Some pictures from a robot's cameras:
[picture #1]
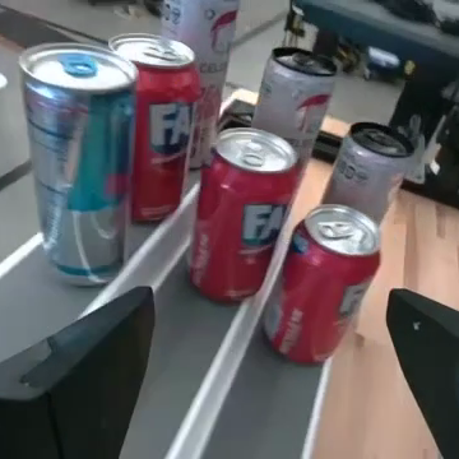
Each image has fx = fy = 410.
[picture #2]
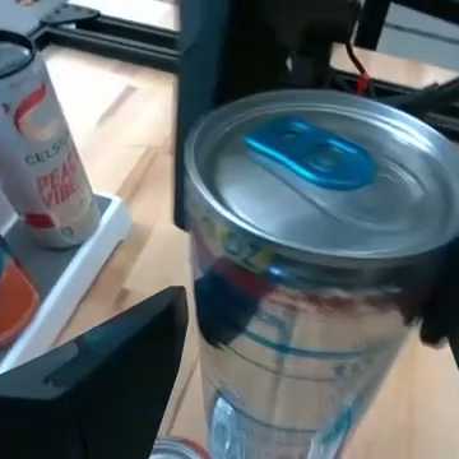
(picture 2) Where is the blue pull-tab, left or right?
Right

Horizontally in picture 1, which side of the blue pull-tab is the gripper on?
Right

